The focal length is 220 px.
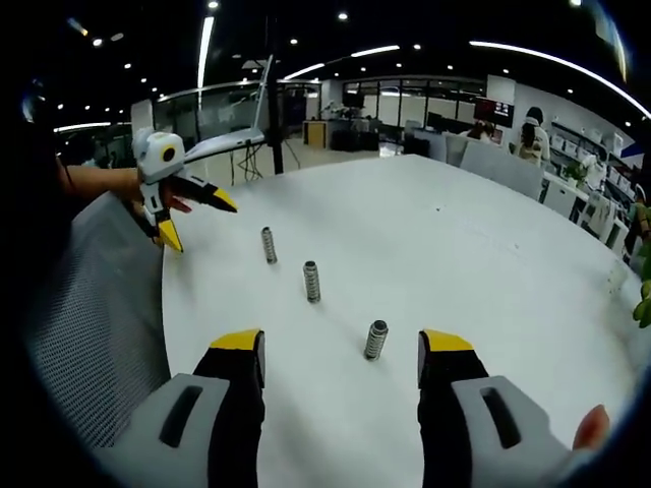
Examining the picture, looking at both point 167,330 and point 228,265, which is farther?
point 228,265

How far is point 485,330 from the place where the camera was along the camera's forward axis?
0.20 metres

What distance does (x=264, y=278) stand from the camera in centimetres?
29.0

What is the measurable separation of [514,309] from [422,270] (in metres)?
0.16

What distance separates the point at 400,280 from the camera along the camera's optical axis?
0.941ft

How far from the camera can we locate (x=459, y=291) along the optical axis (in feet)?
0.86

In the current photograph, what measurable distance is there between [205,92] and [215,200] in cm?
613.7

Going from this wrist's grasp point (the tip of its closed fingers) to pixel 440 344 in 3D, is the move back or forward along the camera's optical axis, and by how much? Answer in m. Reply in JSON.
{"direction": "back", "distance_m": 0.042}

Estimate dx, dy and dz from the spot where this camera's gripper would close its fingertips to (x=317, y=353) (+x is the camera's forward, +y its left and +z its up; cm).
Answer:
(7.1, 2.0, -5.1)

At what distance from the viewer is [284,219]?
44.0 centimetres

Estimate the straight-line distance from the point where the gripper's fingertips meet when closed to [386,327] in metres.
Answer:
0.06

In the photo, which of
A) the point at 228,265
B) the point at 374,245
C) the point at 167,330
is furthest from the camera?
the point at 374,245

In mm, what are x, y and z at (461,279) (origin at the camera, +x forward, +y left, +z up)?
(283, -192, -56)

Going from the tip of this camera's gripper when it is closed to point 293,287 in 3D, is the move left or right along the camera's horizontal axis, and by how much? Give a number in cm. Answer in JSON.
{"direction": "left", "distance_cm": 5.7}

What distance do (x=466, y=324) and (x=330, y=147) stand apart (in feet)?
18.46

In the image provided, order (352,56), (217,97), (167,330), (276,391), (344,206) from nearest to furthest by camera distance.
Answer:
1. (276,391)
2. (167,330)
3. (344,206)
4. (217,97)
5. (352,56)

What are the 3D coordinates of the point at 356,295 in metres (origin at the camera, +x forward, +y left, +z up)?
(0.265, -0.028, -0.067)

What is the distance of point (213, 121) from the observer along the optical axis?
13.750 ft

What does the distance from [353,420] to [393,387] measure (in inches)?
1.92

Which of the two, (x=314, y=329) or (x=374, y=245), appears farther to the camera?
(x=374, y=245)

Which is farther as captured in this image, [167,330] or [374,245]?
[374,245]

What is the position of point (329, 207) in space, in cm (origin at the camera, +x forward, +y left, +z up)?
(48.4, 1.1, 7.7)

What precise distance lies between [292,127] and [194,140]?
278.2 cm

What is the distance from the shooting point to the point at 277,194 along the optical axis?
1.834ft

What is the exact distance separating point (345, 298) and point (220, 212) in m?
0.39

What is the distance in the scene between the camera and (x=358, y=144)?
519.1 cm

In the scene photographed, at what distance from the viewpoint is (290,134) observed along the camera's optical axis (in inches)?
218.17
